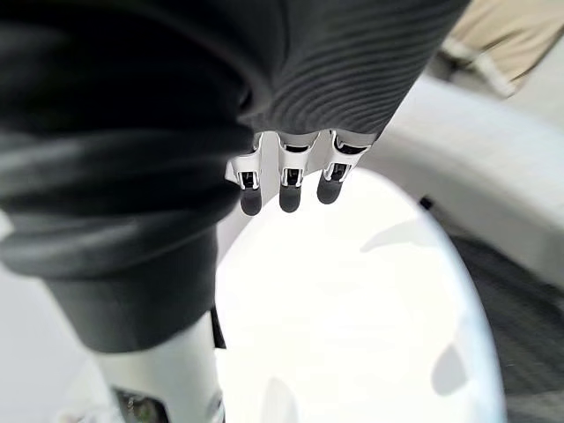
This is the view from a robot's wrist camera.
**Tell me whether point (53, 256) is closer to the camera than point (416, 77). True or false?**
true

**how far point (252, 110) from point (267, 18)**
22 mm

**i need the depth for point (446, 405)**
148 mm

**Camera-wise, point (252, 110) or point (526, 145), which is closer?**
point (252, 110)

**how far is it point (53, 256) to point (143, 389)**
37 mm

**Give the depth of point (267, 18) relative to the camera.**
45 mm

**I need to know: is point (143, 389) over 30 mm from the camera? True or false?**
true

